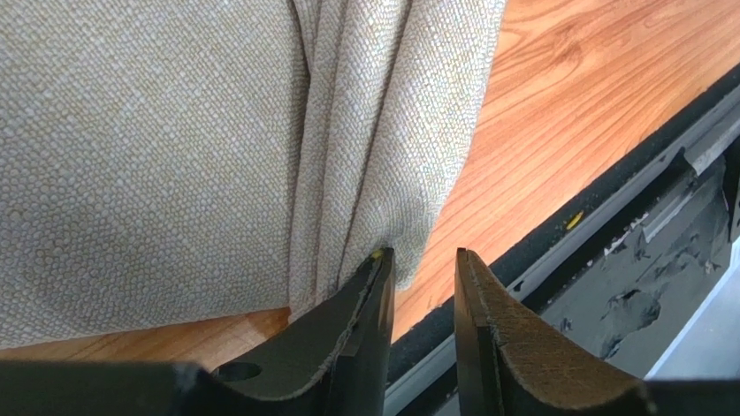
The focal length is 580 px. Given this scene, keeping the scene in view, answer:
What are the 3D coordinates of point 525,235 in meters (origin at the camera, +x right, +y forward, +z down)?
(0.058, 0.208, 0.010)

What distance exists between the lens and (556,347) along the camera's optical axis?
83 millimetres

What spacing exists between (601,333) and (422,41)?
0.198 metres

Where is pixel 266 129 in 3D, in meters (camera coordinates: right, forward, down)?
(-0.022, 0.125, -0.017)

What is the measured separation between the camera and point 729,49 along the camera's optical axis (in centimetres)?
28.1

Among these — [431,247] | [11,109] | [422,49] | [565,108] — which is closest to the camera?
[11,109]

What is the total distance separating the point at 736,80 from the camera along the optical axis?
0.321 m

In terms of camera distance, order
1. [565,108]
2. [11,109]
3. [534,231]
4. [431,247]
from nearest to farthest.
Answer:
1. [11,109]
2. [431,247]
3. [565,108]
4. [534,231]

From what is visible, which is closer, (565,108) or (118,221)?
(118,221)

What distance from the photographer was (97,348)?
0.116 metres

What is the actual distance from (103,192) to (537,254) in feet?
0.552

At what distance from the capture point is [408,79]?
0.132m

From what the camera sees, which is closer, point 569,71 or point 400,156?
point 400,156

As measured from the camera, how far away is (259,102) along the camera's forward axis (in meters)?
0.121

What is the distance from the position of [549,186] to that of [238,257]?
0.121 meters

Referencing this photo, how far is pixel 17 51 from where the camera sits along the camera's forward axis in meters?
0.092

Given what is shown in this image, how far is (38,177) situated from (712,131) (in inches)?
13.01

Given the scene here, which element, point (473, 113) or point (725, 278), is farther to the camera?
point (725, 278)

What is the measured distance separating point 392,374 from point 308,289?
6.0cm

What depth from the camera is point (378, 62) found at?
0.422 ft

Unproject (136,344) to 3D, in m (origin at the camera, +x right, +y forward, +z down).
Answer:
(-0.047, 0.121, 0.028)

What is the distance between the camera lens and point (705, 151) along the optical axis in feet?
0.974

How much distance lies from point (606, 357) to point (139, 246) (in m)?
0.237
